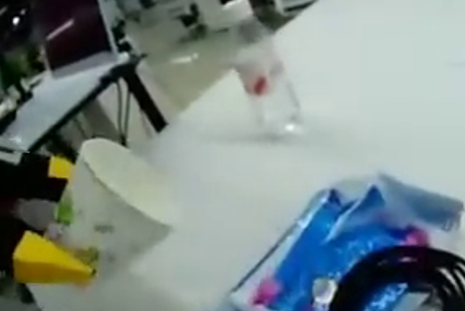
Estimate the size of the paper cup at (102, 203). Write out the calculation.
Physical span ~ 6.2 cm
Edges: (70, 178), (155, 244)
Span in the image = sqrt((155 - 70)**2 + (244 - 178)**2) = 108 px
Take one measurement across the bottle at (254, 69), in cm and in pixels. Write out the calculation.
Physical span ~ 5.3 cm
Edges: (238, 76), (279, 59)
Span in the image = sqrt((279 - 238)**2 + (76 - 59)**2) = 44 px
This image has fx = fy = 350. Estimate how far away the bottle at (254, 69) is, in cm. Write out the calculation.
Distance from the camera = focal length * physical span / span in the image = 350 * 5.3 / 44 = 42.2 cm
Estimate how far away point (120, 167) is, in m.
0.21
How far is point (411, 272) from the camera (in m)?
0.21
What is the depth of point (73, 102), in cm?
50.6
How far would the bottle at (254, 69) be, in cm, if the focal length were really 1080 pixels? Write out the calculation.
Distance from the camera = focal length * physical span / span in the image = 1080 * 5.3 / 44 = 130.1 cm
